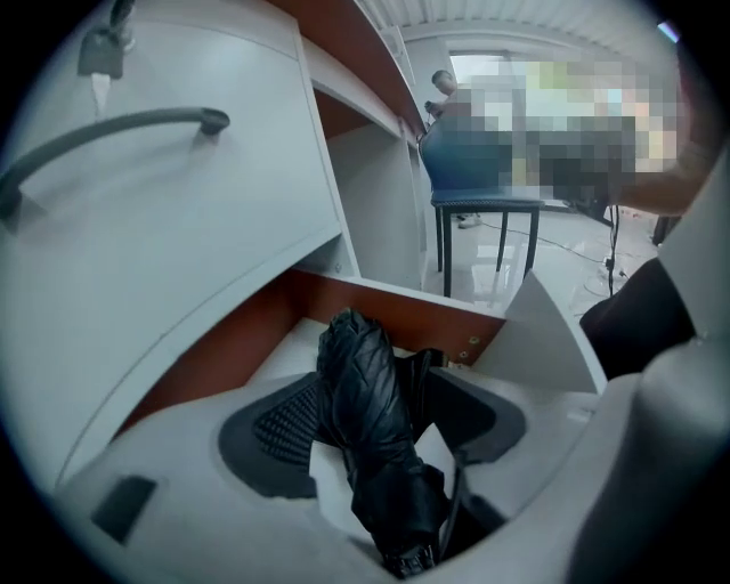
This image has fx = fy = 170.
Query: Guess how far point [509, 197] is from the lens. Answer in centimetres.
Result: 42.1 centimetres.
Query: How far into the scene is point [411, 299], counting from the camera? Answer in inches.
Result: Maybe 7.0 inches.
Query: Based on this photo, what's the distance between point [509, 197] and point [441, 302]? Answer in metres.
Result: ~0.550 metres
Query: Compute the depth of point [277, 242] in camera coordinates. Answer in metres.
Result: The depth is 0.111 metres.
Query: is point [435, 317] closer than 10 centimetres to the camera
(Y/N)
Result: N
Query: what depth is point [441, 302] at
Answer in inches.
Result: Point [441, 302] sits about 6.7 inches away.
